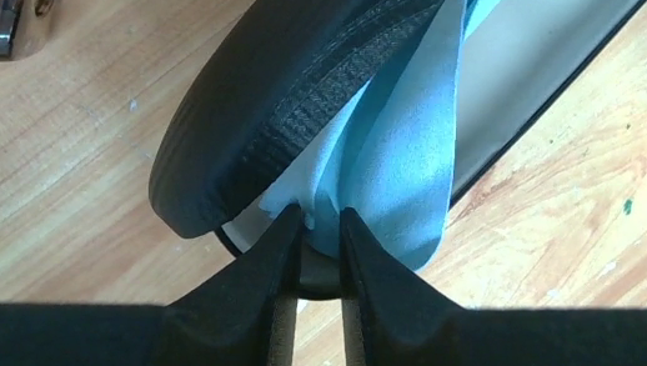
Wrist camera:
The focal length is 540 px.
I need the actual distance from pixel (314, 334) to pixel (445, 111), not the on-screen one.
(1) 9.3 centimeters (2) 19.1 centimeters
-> 1
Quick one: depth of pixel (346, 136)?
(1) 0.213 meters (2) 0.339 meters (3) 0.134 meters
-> 3
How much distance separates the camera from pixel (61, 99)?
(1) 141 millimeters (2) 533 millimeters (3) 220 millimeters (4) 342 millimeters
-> 1
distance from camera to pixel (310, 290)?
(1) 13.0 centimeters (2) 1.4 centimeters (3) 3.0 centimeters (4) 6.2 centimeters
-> 1
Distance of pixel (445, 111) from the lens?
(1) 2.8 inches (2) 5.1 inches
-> 2
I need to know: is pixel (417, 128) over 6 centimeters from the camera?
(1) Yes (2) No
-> 1
